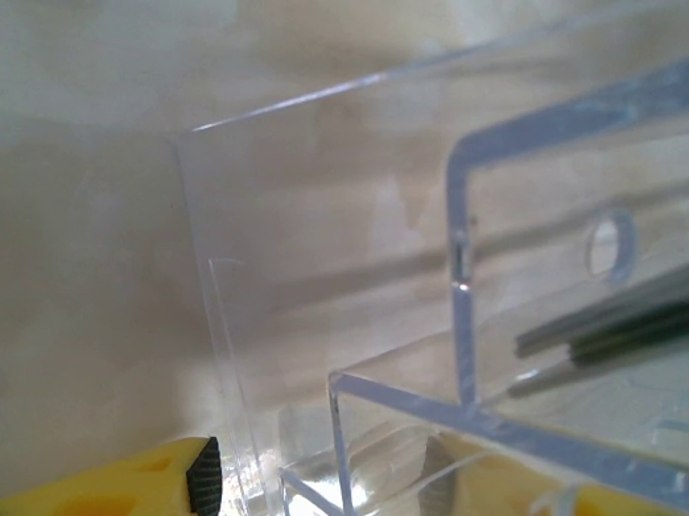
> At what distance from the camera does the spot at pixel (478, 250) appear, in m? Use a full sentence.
From where the picture was taken, the spot at pixel (478, 250) is about 0.133 m away.
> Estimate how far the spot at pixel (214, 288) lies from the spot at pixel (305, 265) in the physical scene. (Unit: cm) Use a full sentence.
The segment joining the spot at pixel (305, 265) and the spot at pixel (214, 288) has a length of 2.0 cm.
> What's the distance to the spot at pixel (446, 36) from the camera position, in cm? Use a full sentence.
In camera coordinates, the spot at pixel (446, 36) has a depth of 12.0 cm.
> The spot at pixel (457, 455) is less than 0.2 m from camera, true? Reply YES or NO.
YES
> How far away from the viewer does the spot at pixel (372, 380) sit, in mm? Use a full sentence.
In this image, the depth of the spot at pixel (372, 380) is roughly 120 mm.
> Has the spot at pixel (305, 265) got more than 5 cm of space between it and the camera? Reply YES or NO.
YES
